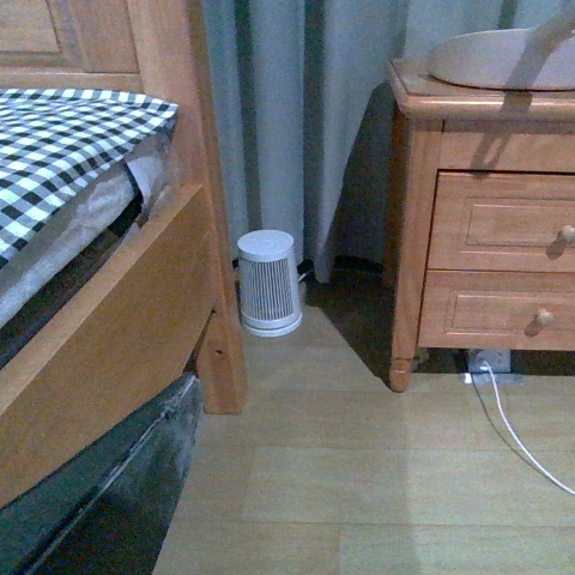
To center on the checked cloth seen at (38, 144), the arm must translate left.
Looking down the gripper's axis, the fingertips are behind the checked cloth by 11.6 inches.
